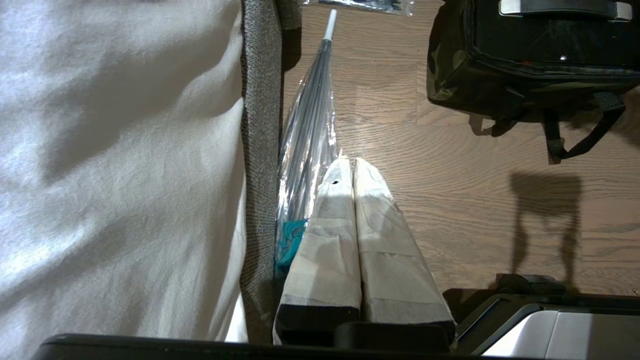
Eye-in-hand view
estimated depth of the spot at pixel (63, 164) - 4.3 inches.
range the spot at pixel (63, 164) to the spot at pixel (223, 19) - 7.1 inches.
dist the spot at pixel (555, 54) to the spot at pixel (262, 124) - 18.1 inches.
